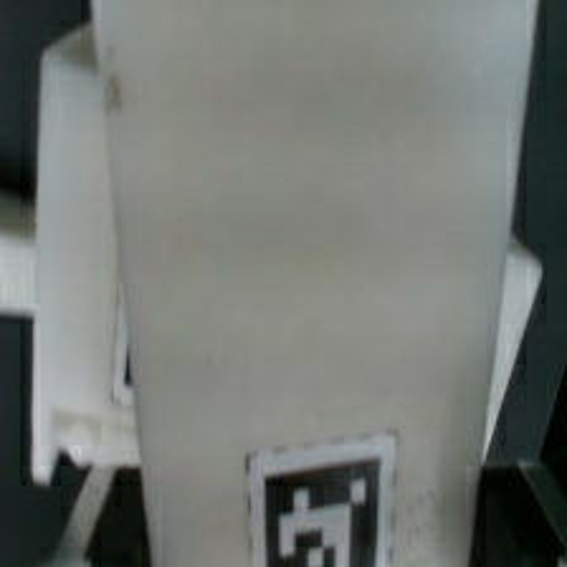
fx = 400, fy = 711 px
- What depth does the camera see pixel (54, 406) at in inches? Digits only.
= 4.0
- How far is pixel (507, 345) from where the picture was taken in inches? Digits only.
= 4.2
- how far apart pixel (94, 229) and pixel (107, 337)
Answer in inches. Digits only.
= 0.6
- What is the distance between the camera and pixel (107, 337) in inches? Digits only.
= 3.9
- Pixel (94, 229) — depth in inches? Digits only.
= 3.7
